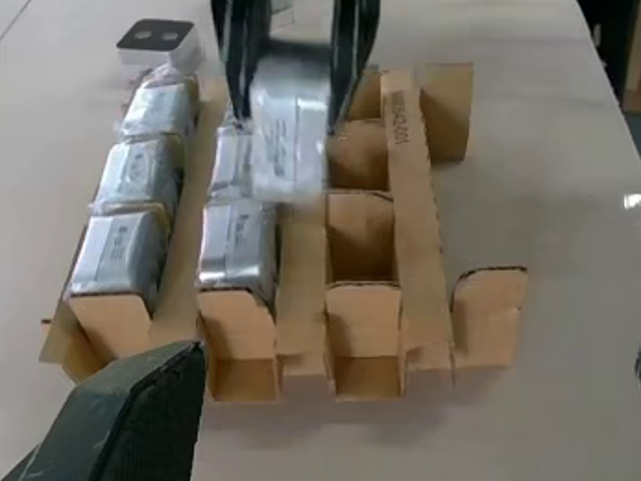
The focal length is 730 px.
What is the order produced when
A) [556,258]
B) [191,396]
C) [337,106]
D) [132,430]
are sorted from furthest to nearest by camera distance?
1. [556,258]
2. [337,106]
3. [191,396]
4. [132,430]

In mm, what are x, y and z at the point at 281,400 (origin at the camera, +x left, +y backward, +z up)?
(14, -271, -61)

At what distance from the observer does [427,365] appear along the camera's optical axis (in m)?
0.271

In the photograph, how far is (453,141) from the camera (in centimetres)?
36.2

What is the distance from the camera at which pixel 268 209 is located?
0.280m

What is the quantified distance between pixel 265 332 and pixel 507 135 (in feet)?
0.587

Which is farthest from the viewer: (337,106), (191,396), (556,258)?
(556,258)

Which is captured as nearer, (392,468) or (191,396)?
(191,396)

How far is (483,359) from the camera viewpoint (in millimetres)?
270

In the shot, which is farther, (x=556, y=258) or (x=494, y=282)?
(x=556, y=258)

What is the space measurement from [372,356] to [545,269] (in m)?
0.087

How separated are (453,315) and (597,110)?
18.0cm

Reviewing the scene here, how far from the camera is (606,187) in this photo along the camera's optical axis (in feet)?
1.093

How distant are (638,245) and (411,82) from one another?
125mm

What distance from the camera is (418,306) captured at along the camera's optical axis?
24.9 cm

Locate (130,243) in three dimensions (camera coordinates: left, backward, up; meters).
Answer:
(0.071, -0.279, -0.002)

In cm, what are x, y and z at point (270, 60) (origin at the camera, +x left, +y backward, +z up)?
(1.6, -24.2, 5.8)

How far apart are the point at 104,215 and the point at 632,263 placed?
0.711 ft

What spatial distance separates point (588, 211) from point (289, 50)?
0.522 ft

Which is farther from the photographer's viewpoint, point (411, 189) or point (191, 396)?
point (411, 189)

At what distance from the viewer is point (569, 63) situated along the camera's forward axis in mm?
415

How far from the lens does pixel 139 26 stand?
0.461 metres

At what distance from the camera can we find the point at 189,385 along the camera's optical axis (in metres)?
0.095
